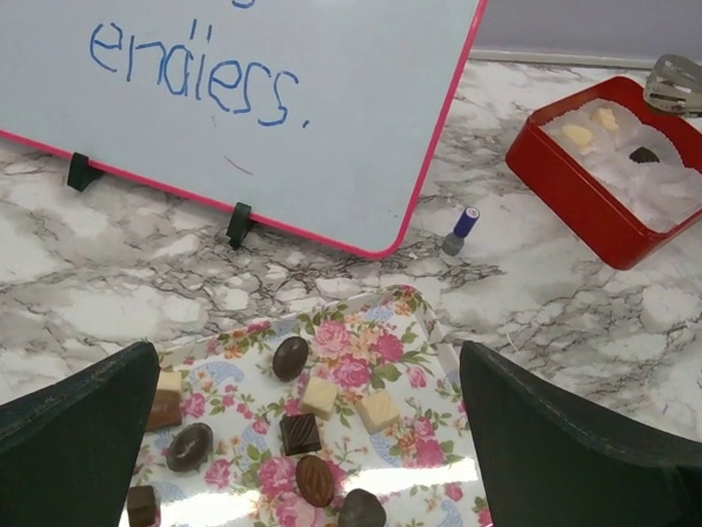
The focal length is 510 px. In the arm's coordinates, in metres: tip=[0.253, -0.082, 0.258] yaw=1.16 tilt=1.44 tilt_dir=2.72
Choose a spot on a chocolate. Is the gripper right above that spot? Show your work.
Chocolate: pixel (189, 447)
Spot straight below the gripper: (270, 503)
Error right in the picture: about -0.057 m
Error up in the picture: about 0.032 m
Picture right, in the arm's axes = (cos(yaw), sin(yaw)) = (cos(1.16), sin(1.16)) = (0.399, 0.917)
Picture up, in the arm's axes = (-sin(yaw), cos(yaw)) = (-0.917, 0.399)
Move = error right * picture right + error up * picture up = -0.057 * (0.399, 0.917) + 0.032 * (-0.917, 0.399) = (-0.052, -0.040) m
Goal = tip + move = (0.253, -0.082) + (-0.052, -0.040) = (0.201, -0.122) m
Length of the move = sqrt((-0.052)^2 + (-0.040)^2) = 0.066 m
Lined up (within 0.02 m)? 0.066 >= 0.02, so no
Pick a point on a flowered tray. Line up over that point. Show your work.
Flowered tray: pixel (234, 511)
Spot straight below the gripper: (270, 503)
Error right in the picture: about -0.024 m
Error up in the picture: about -0.005 m
Picture right, in the arm's axes = (cos(yaw), sin(yaw)) = (cos(1.16), sin(1.16)) = (0.399, 0.917)
Picture up, in the arm's axes = (-sin(yaw), cos(yaw)) = (-0.917, 0.399)
Move = error right * picture right + error up * picture up = -0.024 * (0.399, 0.917) + (-0.005) * (-0.917, 0.399) = (-0.005, -0.024) m
Goal = tip + move = (0.253, -0.082) + (-0.005, -0.024) = (0.248, -0.106) m
Length of the move = sqrt((-0.005)^2 + (-0.024)^2) = 0.025 m
Lined up already (within 0.02 m)? 0.025 >= 0.02, so no
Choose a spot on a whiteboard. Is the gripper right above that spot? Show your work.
Whiteboard: pixel (266, 105)
Spot straight below the gripper: (270, 503)
Error right in the picture: about -0.026 m
Error up in the picture: about 0.290 m
Picture right, in the arm's axes = (cos(yaw), sin(yaw)) = (cos(1.16), sin(1.16)) = (0.399, 0.917)
Picture up, in the arm's axes = (-sin(yaw), cos(yaw)) = (-0.917, 0.399)
Move = error right * picture right + error up * picture up = -0.026 * (0.399, 0.917) + 0.290 * (-0.917, 0.399) = (-0.276, 0.092) m
Goal = tip + move = (0.253, -0.082) + (-0.276, 0.092) = (-0.023, 0.010) m
Length of the move = sqrt((-0.276)^2 + 0.092^2) = 0.291 m
Lined up (within 0.02 m)? 0.291 >= 0.02, so no
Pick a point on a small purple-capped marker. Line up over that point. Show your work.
Small purple-capped marker: pixel (453, 244)
Spot straight below the gripper: (270, 503)
Error right in the picture: about 0.158 m
Error up in the picture: about 0.231 m
Picture right, in the arm's axes = (cos(yaw), sin(yaw)) = (cos(1.16), sin(1.16)) = (0.399, 0.917)
Picture up, in the arm's axes = (-sin(yaw), cos(yaw)) = (-0.917, 0.399)
Move = error right * picture right + error up * picture up = 0.158 * (0.399, 0.917) + 0.231 * (-0.917, 0.399) = (-0.149, 0.237) m
Goal = tip + move = (0.253, -0.082) + (-0.149, 0.237) = (0.104, 0.155) m
Length of the move = sqrt((-0.149)^2 + 0.237^2) = 0.280 m
Lined up already (within 0.02 m)? 0.280 >= 0.02, so no
